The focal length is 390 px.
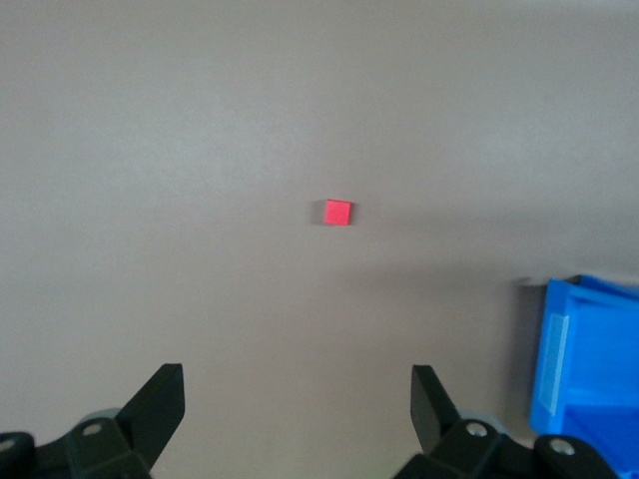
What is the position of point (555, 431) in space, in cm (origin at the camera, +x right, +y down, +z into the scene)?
(35.4, 28.6, 58.3)

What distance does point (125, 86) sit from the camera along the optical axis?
0.586 metres

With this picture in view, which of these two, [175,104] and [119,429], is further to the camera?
[175,104]

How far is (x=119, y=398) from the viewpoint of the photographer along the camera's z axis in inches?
26.02

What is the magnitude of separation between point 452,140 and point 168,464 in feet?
2.388

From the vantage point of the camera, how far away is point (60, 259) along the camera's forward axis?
628mm

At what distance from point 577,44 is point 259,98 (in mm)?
474

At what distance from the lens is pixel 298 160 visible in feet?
1.954

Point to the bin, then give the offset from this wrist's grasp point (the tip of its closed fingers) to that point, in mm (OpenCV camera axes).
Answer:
(588, 369), offset (446, 144, 463)

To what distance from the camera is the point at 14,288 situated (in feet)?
2.088

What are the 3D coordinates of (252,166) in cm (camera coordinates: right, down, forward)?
(-10.9, -12.0, 59.9)

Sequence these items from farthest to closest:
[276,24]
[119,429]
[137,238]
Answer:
[137,238], [276,24], [119,429]

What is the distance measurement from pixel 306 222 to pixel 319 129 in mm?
143

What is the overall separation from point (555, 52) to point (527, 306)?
38.7 cm

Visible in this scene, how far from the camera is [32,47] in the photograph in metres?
0.579

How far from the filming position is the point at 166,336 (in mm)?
642

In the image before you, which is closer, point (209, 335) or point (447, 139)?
point (447, 139)

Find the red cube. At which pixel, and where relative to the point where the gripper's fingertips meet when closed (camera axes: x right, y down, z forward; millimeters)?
(337, 213), offset (33, -108, 409)

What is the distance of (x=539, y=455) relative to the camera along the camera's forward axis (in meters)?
0.096
